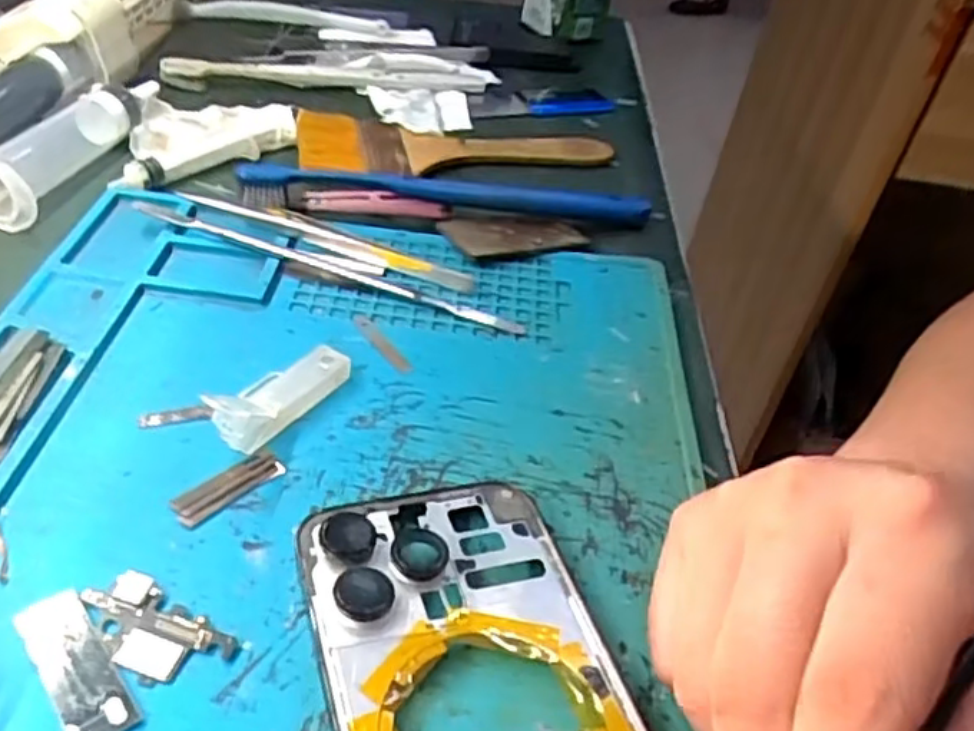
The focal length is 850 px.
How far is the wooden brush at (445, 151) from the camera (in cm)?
43.8
